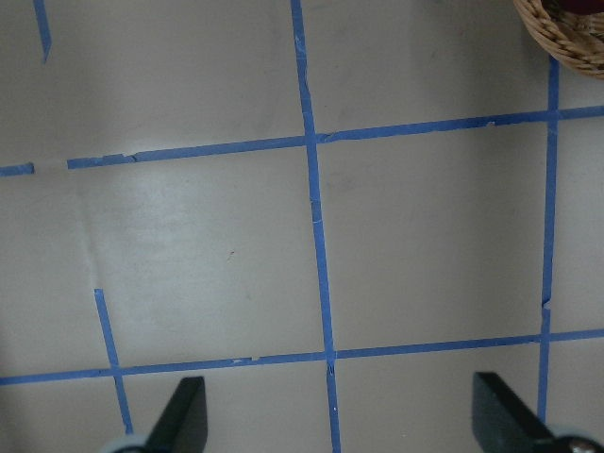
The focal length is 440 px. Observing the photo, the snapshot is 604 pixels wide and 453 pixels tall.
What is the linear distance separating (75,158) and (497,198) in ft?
1.407

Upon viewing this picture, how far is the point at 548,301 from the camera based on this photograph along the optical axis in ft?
1.536

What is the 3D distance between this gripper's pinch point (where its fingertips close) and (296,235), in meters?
0.301

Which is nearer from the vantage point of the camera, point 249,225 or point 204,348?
point 249,225

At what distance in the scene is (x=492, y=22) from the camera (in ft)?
1.323

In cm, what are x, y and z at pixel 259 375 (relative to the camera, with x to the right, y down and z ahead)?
(-5.1, 16.9, 49.8)

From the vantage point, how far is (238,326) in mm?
484

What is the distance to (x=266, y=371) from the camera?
0.496 m

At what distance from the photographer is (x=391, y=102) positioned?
1.386 ft

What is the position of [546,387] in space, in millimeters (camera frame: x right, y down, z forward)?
(274, 182, 494)

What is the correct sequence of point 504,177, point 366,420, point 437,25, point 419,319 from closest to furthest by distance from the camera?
1. point 437,25
2. point 504,177
3. point 419,319
4. point 366,420

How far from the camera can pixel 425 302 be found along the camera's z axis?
47.2 cm

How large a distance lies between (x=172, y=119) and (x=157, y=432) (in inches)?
14.48

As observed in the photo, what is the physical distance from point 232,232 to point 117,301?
0.152 m

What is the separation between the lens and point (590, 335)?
476 millimetres

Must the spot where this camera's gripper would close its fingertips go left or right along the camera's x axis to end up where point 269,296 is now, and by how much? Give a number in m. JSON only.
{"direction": "left", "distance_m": 0.049}

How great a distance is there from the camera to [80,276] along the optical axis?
0.474 meters

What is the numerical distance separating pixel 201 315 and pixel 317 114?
0.248 meters

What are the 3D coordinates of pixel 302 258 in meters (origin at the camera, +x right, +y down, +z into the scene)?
(-0.002, 0.033, 0.463)

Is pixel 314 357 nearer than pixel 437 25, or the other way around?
pixel 437 25

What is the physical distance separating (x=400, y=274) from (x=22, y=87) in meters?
0.424

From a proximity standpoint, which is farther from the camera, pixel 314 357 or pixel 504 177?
pixel 314 357

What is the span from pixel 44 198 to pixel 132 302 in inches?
5.54

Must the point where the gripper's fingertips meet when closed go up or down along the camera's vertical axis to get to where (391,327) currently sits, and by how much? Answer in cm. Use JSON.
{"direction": "down", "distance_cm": 5.3}

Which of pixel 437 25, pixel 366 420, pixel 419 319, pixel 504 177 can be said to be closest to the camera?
pixel 437 25

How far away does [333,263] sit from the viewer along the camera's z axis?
0.464 meters

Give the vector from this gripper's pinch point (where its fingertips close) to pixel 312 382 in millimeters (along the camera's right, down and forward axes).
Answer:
(-2, 120, 338)
